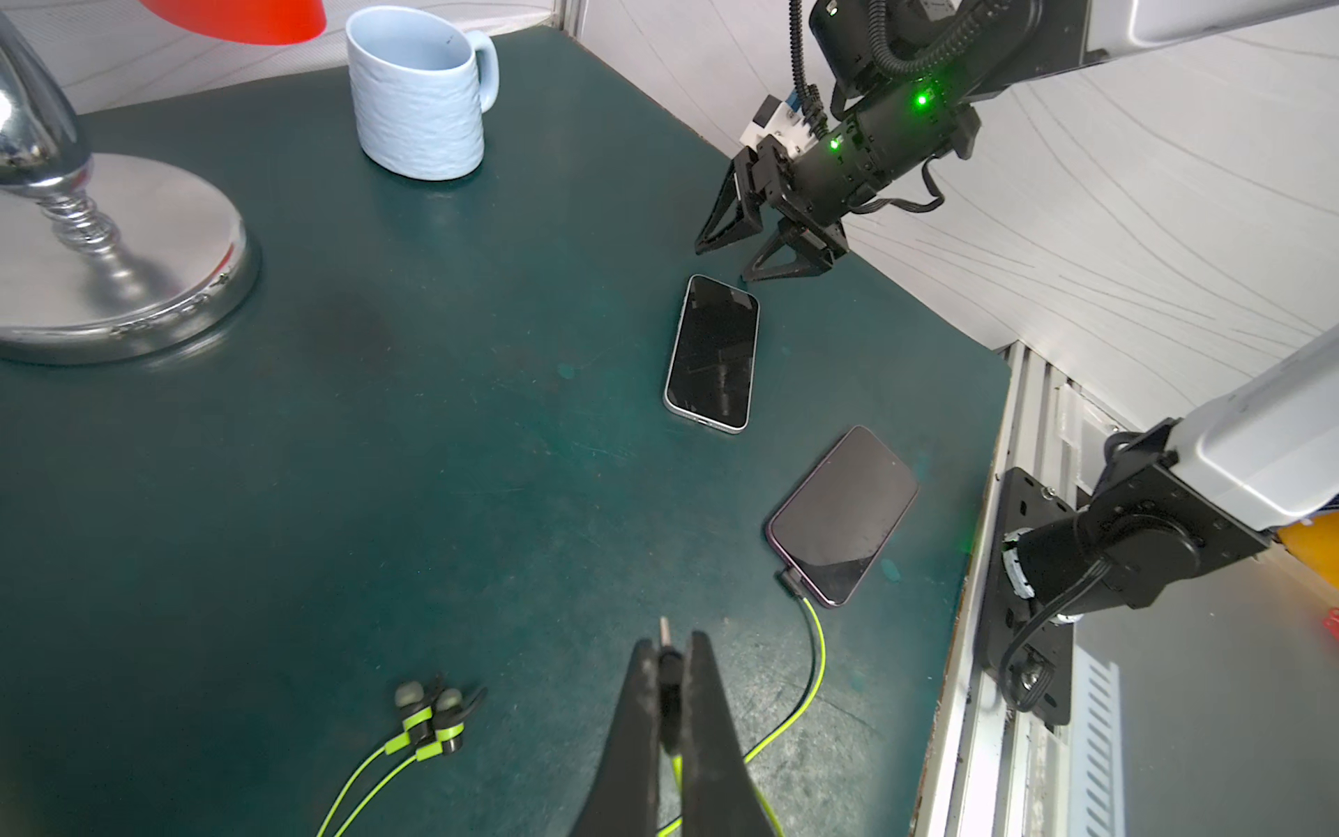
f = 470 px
Is the tilted phone at (712, 353) small enough across to fit a 10 cm opening?

yes

